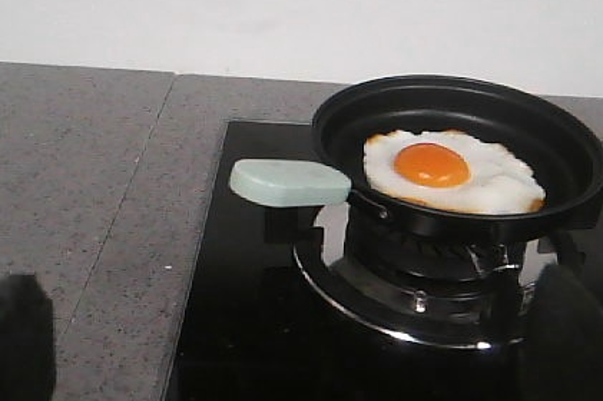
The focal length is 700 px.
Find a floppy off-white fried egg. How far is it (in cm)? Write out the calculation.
Location: (444, 171)
Opposite edges: (364, 164), (531, 177)
Span in pixels = √((531 − 364)² + (177 − 164)²) = 168 px
Physical span ≈ 9.4 cm
Depth = focal length × physical span / span in pixels = 700 × 9.4 / 168 = 39.2 cm
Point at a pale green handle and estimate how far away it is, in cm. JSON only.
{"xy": [267, 182], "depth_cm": 29.2}
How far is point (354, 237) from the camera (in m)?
0.423
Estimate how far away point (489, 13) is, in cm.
64.2
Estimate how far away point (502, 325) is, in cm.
37.9
